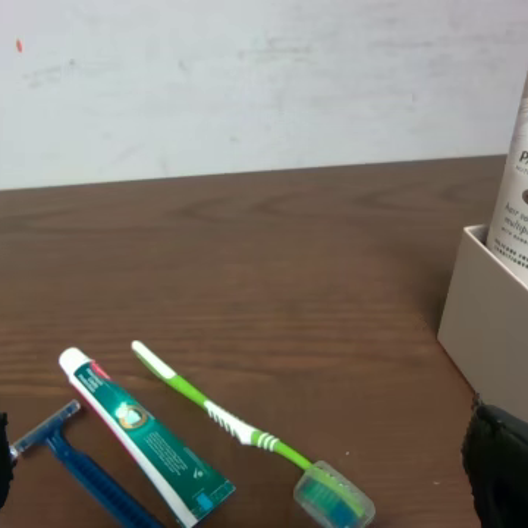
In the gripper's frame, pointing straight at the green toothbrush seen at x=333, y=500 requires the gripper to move down.
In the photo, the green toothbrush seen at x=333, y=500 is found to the right of the gripper.
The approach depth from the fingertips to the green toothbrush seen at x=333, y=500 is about 9 centimetres.
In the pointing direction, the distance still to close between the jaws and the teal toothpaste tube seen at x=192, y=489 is 10 centimetres.
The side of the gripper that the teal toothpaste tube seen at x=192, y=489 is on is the left.
